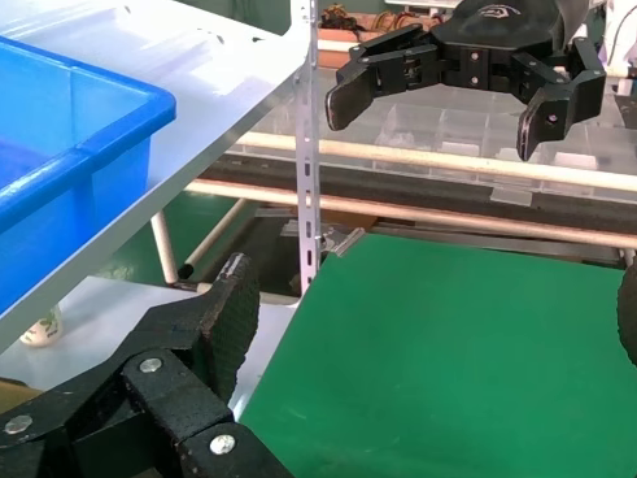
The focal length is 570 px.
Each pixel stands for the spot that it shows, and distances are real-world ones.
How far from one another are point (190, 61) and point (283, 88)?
0.09 meters

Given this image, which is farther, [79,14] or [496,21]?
[79,14]

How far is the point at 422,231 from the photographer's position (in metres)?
1.08

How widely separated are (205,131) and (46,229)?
190 millimetres

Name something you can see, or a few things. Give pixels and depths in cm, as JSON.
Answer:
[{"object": "shelf post", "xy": [308, 121], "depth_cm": 69.5}]

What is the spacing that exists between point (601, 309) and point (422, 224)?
17.49 inches

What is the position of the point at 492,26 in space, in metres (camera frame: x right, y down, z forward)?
(0.101, -0.124, 0.317)

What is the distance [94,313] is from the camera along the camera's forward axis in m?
0.92

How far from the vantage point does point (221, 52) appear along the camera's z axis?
24.30 inches

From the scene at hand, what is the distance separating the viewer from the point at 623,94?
4.787 ft

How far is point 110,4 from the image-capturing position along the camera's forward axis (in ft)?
2.10

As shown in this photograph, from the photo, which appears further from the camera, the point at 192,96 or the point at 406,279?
the point at 406,279

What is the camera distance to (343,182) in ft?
3.57

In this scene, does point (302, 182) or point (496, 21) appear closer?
point (496, 21)

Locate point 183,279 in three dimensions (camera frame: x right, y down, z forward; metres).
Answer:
(-0.318, 0.099, 1.437)

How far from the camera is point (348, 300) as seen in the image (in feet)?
2.37

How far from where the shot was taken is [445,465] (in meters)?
0.52

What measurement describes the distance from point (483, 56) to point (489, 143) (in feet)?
2.72
